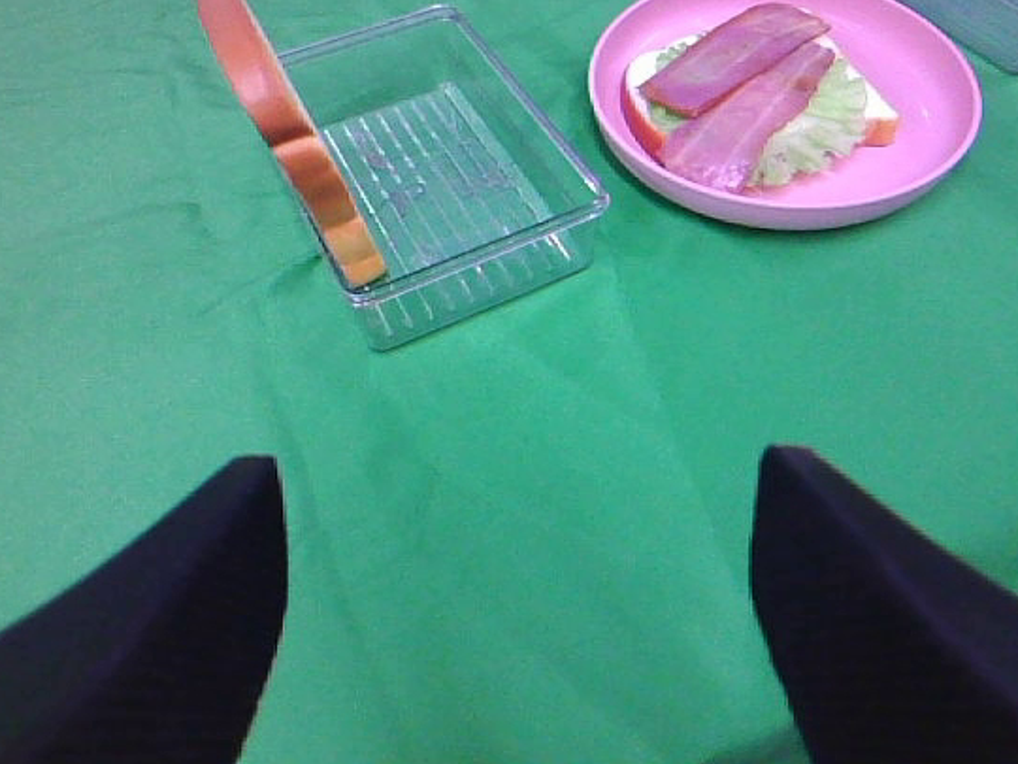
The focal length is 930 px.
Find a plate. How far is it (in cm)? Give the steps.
Location: (909, 59)
Edges: (591, 99), (981, 99)
Apparent size = 981 − 591 = 390 px
Physical size ≈ 20.7 cm
Depth = focal length × physical size ÷ apparent size = 930 × 20.7 ÷ 390 = 49.4 cm
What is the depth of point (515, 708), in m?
0.338
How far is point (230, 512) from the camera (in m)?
0.099
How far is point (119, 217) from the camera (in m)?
0.513
